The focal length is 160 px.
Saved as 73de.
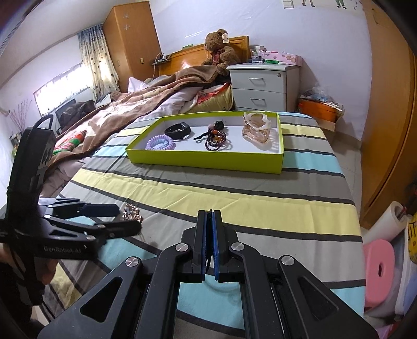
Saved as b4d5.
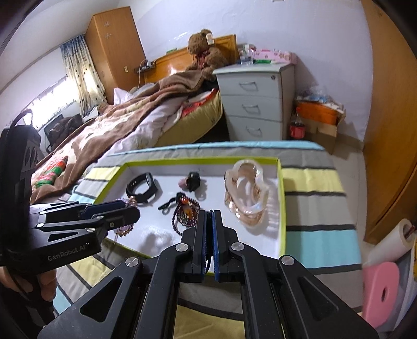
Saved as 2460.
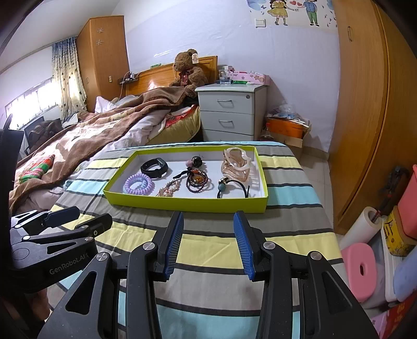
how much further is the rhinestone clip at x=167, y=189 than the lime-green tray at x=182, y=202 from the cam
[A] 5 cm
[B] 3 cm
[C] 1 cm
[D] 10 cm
[A]
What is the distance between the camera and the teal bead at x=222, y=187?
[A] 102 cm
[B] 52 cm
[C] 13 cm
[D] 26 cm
[D]
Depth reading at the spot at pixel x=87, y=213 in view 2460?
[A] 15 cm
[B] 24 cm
[B]
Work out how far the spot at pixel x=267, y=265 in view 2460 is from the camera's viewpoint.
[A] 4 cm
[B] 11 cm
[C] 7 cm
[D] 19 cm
[C]
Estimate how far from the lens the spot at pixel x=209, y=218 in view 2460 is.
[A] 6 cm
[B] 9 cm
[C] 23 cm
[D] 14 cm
[C]
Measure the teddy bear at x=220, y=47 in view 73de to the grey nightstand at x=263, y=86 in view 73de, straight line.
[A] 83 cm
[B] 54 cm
[B]
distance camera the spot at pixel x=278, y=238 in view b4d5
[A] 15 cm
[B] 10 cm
[A]
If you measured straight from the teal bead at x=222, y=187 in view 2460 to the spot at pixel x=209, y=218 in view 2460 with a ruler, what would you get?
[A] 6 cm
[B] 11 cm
[A]
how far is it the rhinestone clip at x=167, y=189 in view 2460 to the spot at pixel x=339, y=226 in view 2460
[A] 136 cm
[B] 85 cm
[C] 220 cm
[B]
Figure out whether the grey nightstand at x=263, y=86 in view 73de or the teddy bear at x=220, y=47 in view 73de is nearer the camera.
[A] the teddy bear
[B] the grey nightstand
[B]
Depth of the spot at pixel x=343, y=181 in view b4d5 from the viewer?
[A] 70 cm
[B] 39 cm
[A]
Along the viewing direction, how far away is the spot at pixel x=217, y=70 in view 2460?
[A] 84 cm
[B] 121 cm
[B]
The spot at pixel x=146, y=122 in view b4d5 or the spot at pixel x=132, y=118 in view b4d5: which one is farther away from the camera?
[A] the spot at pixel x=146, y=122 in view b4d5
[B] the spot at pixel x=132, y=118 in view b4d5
[B]
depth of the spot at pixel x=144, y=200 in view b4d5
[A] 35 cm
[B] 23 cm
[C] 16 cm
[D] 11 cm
[B]
